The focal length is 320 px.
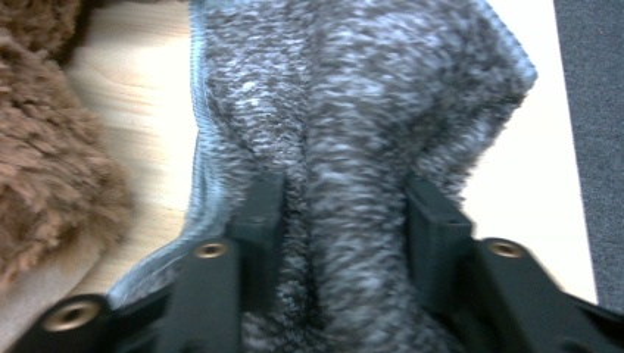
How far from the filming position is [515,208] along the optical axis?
11.4 cm

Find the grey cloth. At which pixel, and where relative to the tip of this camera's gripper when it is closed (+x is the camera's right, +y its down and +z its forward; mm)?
[353, 111], offset (1, -22, -35)

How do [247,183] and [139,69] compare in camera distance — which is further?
[139,69]

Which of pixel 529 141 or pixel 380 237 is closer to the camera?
pixel 380 237

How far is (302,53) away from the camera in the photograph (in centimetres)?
9.7

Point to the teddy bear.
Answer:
(50, 169)

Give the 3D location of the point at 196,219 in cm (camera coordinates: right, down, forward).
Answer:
(-3.4, 1.3, 9.6)

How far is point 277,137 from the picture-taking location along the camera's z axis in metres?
0.094

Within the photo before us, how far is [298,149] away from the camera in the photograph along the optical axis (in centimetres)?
9.4

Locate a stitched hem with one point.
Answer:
(202, 158)

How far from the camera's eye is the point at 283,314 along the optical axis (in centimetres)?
8.0

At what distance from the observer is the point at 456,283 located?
2.83 inches

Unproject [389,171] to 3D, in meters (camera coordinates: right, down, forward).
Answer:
(0.020, -0.001, 0.081)

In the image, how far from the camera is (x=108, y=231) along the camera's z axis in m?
0.109

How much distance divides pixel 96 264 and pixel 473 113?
133 mm

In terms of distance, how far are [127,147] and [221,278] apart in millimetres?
90

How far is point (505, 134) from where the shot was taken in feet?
0.403

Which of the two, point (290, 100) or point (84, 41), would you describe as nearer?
point (290, 100)

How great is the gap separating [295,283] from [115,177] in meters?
0.077

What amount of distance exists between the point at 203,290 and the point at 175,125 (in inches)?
3.50
